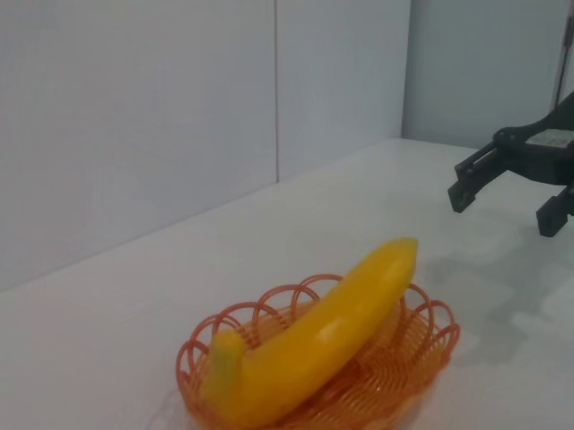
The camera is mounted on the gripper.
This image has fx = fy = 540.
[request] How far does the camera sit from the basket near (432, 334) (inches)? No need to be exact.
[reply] Close to 15 in.
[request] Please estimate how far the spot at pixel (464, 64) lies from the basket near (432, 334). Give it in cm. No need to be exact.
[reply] Roughly 64 cm.
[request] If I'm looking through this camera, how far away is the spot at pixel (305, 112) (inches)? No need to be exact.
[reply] I'd say 29 in.
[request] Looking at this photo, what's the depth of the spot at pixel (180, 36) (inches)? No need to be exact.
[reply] It's about 21 in away.
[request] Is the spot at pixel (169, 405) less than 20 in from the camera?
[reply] Yes.
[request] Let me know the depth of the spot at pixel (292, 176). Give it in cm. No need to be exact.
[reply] The camera is 75 cm from the spot at pixel (292, 176).
